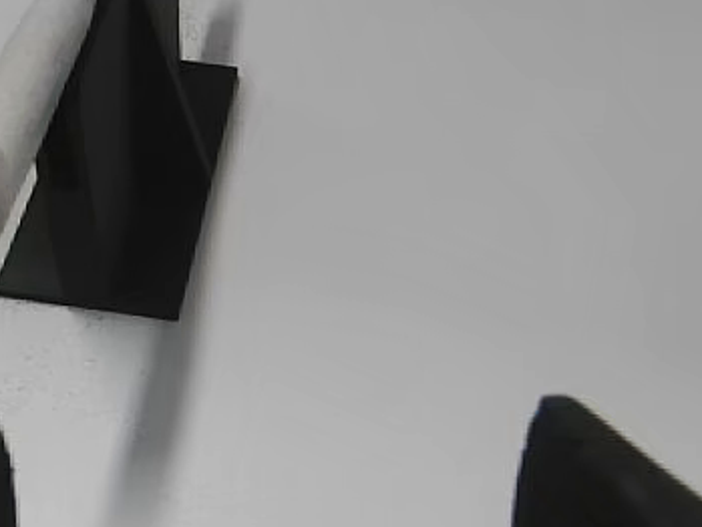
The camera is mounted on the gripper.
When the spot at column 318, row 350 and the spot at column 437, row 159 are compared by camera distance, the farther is the spot at column 437, row 159.
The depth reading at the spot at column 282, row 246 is 43.9 cm.
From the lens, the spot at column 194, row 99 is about 48.3 cm away.
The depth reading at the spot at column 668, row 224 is 47.2 cm.
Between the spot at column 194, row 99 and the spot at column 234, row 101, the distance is 2.1 cm.
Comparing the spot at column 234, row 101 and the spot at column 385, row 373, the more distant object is the spot at column 234, row 101.
